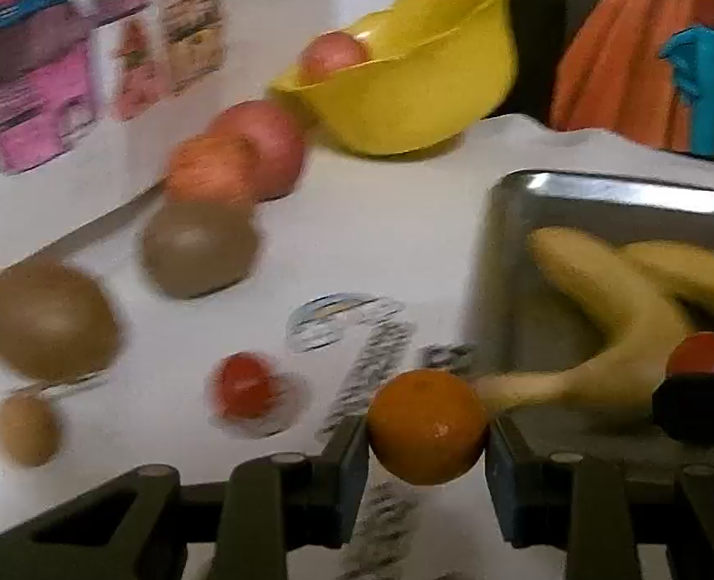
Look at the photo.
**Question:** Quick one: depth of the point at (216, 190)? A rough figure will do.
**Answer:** Approximately 34 centimetres.

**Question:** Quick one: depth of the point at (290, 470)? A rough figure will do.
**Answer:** Approximately 11 centimetres.

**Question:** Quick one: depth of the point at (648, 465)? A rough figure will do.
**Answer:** Approximately 19 centimetres.

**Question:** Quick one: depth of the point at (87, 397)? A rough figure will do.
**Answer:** Approximately 24 centimetres.

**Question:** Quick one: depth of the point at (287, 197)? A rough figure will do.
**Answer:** Approximately 43 centimetres.

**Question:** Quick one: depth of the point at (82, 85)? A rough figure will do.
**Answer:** Approximately 28 centimetres.

